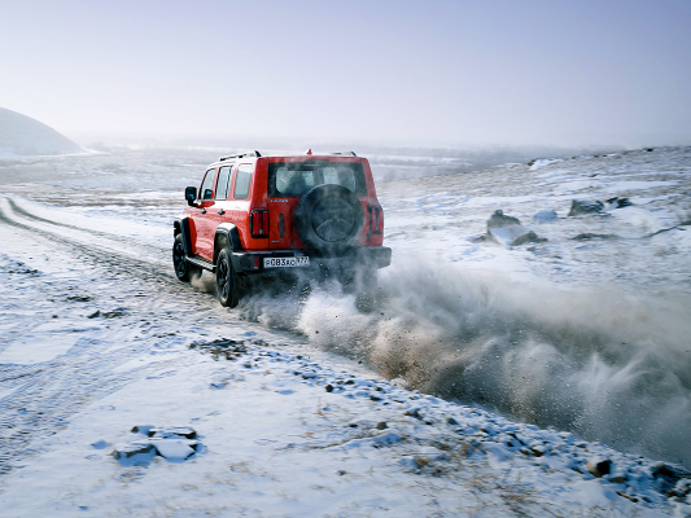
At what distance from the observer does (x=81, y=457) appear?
8.97ft

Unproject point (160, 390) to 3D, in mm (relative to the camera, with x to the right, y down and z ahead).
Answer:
(-1395, 990, 3736)

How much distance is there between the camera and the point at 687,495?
256 cm

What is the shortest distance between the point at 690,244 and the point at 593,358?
202 inches

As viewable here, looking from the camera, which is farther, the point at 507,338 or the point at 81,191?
the point at 81,191

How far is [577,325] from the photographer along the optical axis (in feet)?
18.8

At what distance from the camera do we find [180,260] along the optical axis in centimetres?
909

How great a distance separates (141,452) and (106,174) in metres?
78.7

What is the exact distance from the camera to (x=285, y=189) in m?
6.20

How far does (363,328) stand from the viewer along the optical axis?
5863 mm

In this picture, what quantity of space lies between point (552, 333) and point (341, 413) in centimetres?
315

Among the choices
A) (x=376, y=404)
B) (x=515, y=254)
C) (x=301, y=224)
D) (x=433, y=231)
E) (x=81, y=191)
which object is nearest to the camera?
(x=376, y=404)

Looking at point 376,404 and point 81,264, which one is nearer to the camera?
point 376,404

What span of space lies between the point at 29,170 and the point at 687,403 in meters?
92.7

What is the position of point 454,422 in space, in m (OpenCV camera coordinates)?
(0.72, 1.09, 3.33)

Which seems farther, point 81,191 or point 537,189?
point 81,191

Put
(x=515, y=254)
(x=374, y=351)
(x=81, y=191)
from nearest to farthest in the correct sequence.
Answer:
(x=374, y=351)
(x=515, y=254)
(x=81, y=191)

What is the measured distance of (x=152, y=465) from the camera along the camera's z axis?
2671mm

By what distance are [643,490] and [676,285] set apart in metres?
5.38

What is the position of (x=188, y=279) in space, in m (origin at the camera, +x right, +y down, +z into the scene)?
(-2.79, 0.36, 8.84)

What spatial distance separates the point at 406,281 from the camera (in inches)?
303

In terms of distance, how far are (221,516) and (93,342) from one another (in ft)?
10.6

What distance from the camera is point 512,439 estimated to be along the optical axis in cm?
311
